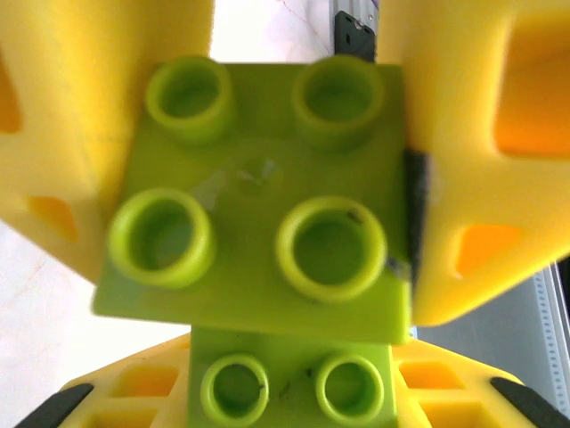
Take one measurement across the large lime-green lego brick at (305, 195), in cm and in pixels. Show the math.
True size ≈ 3.1 cm
Edge pixels: (125, 179), (404, 204)
Apparent size = √((404 − 125)² + (204 − 179)²) = 280 px
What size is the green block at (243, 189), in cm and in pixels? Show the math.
True size ≈ 3.1 cm
Edge pixels: (124, 179), (404, 203)
Apparent size = √((404 − 124)² + (203 − 179)²) = 281 px
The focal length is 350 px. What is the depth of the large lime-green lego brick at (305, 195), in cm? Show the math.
Distance from the camera = focal length × true size ÷ apparent size = 350 × 3.1 ÷ 280 = 3.9 cm
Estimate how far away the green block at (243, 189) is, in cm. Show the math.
Distance from the camera = focal length × true size ÷ apparent size = 350 × 3.1 ÷ 281 = 3.9 cm
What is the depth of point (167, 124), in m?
0.038
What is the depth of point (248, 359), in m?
0.051
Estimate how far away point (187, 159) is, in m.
0.040
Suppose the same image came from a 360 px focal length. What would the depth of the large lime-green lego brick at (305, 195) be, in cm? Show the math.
Distance from the camera = focal length × true size ÷ apparent size = 360 × 3.1 ÷ 280 = 4.0 cm
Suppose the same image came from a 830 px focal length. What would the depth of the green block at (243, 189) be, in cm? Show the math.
Distance from the camera = focal length × true size ÷ apparent size = 830 × 3.1 ÷ 281 = 9.2 cm
